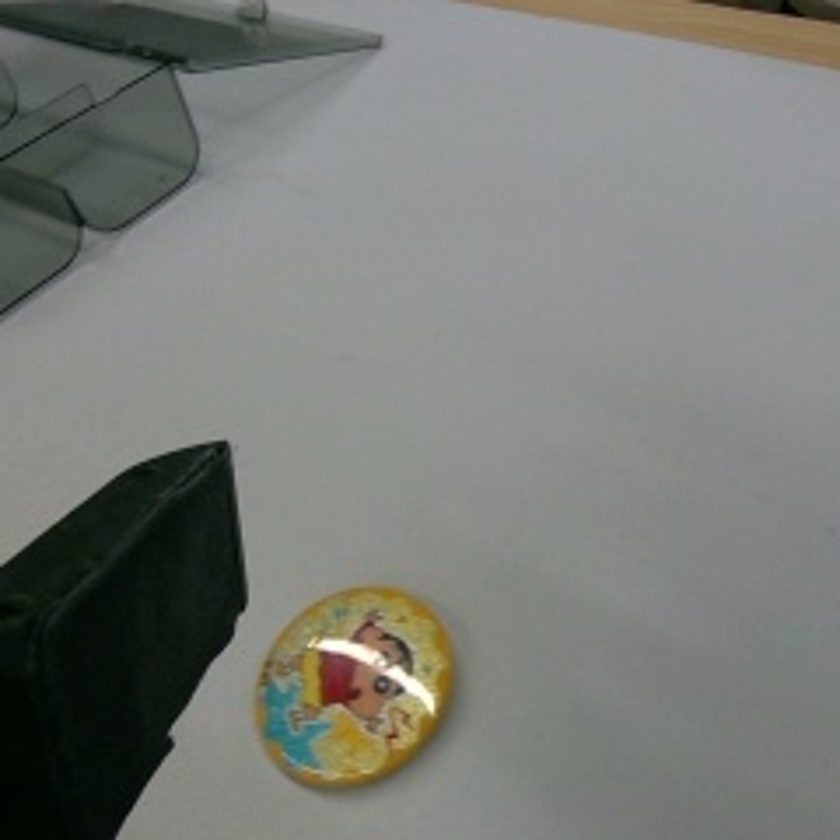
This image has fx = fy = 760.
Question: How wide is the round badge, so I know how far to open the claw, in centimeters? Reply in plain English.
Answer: I'd estimate 4.4 cm.

